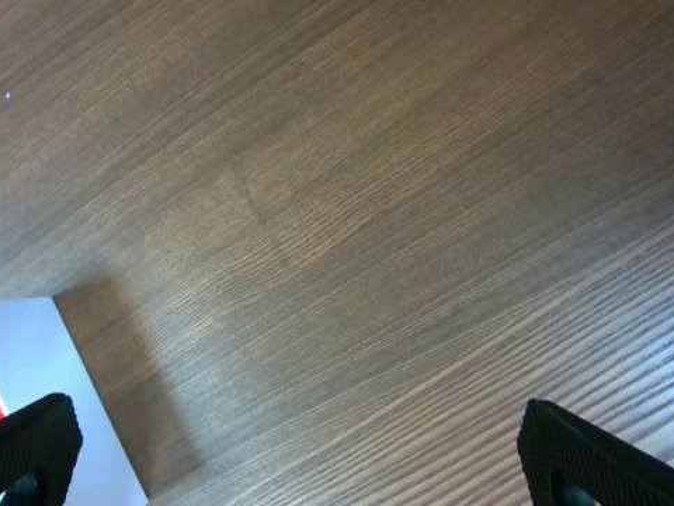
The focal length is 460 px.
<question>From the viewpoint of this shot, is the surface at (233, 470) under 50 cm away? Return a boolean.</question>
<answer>True</answer>
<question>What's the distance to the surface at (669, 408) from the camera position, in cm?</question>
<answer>32.8</answer>
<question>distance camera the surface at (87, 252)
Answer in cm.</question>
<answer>37.0</answer>
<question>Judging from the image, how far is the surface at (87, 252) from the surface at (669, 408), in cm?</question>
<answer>45.2</answer>
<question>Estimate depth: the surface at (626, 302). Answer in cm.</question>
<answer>33.3</answer>
